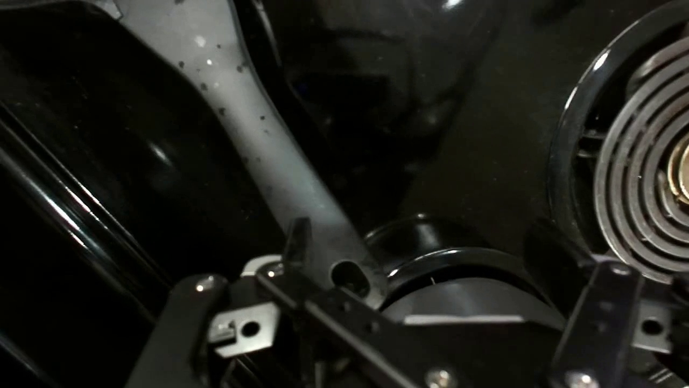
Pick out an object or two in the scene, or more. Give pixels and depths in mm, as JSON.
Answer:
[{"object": "handle", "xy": [280, 157], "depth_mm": 183}]

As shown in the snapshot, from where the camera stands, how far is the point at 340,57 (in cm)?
26.6

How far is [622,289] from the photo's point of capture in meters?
0.105

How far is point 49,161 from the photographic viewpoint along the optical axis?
0.876 feet

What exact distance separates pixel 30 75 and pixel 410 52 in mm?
249

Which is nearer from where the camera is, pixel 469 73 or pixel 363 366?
pixel 363 366

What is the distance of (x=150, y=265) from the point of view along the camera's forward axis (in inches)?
11.43

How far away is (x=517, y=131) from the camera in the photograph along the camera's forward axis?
28.3 centimetres

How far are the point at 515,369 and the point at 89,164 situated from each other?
0.959 feet

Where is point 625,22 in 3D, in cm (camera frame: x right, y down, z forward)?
(18.8, -11.6, 26.7)

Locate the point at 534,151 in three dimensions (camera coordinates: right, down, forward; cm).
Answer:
(13.6, -3.2, 28.8)

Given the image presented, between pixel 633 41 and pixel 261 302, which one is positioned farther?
pixel 633 41

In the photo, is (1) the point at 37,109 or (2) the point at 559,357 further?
(1) the point at 37,109

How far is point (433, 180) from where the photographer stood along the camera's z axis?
0.954ft

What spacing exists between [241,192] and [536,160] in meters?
0.216

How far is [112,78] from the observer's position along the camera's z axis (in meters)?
0.260

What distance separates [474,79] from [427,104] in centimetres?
3.6

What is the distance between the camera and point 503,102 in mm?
277
